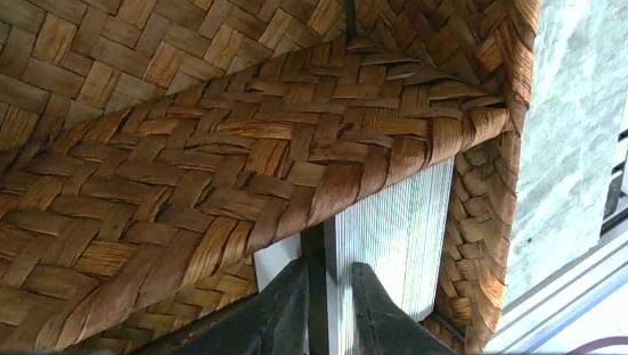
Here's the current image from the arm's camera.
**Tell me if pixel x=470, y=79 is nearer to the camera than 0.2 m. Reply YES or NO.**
YES

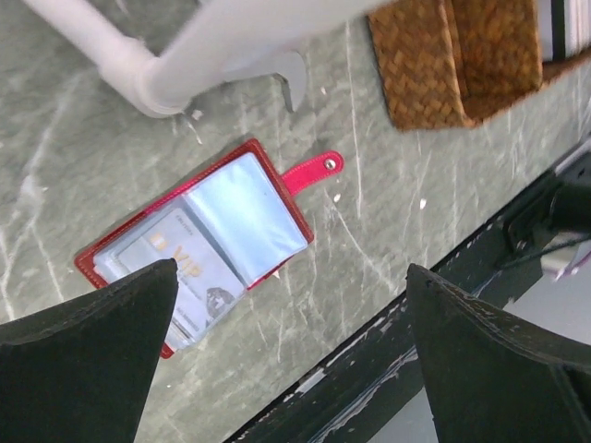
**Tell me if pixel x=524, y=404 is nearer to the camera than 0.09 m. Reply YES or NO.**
YES

